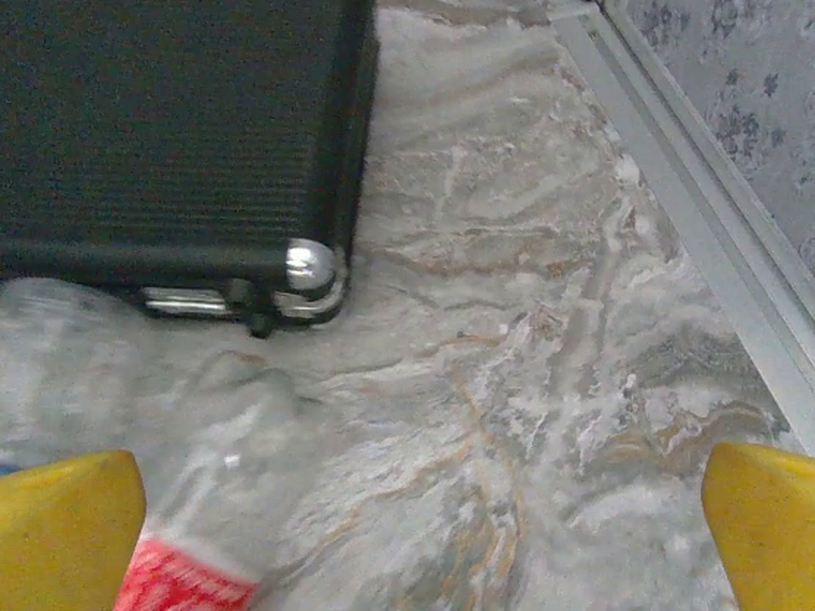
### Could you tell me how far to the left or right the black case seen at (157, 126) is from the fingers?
Left by 122 mm.

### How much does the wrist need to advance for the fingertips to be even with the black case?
199 mm.

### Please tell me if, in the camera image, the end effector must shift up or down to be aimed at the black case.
Up.

